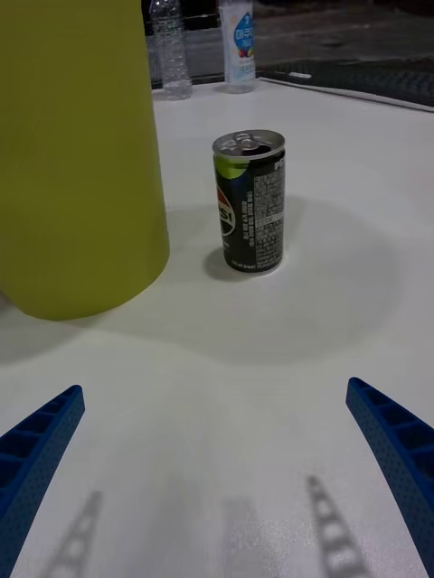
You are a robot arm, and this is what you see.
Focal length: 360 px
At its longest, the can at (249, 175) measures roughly 11.0 cm.
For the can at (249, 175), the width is 5.0 cm.
